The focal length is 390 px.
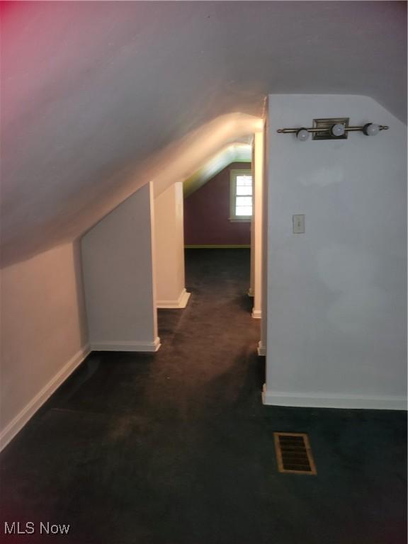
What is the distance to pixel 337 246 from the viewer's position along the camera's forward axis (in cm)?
224

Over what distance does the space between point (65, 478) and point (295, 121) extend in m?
2.13

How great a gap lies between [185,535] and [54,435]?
3.18ft

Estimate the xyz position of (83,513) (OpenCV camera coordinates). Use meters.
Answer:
(-0.48, 0.97, 1.57)

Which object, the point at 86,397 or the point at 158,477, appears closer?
the point at 158,477

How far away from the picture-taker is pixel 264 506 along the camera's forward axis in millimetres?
1603

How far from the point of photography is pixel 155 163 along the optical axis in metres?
2.51

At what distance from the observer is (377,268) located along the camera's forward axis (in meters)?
2.24

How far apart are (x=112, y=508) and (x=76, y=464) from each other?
14.1 inches

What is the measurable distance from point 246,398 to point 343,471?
0.77 m

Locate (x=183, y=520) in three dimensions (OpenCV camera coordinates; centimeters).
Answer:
(-8, 97, 154)

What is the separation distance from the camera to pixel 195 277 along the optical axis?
240 inches

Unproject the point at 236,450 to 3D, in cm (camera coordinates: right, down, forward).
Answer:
(16, 89, 195)

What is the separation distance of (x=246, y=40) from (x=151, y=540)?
184 centimetres

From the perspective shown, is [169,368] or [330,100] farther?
[169,368]

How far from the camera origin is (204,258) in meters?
7.77

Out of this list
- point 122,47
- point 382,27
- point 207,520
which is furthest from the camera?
point 207,520

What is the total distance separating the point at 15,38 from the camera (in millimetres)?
814

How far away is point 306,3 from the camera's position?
45.6 inches

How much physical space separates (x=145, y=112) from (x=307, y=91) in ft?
3.30

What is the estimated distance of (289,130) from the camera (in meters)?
2.13

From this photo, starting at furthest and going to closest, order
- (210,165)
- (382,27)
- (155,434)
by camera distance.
(210,165)
(155,434)
(382,27)

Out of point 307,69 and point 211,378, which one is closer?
point 307,69
